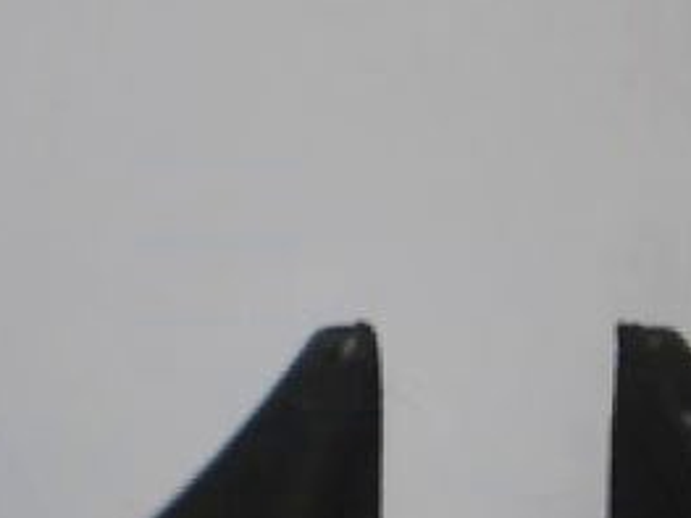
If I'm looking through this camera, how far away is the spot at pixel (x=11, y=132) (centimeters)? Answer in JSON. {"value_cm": 40.6}
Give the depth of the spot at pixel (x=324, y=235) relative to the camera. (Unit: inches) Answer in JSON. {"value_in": 14.9}
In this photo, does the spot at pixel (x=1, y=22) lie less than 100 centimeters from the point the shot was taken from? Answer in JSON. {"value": true}
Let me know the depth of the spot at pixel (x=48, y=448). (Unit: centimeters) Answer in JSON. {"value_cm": 35.6}
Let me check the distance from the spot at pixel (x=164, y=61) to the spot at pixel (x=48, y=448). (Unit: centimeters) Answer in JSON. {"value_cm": 12.6}
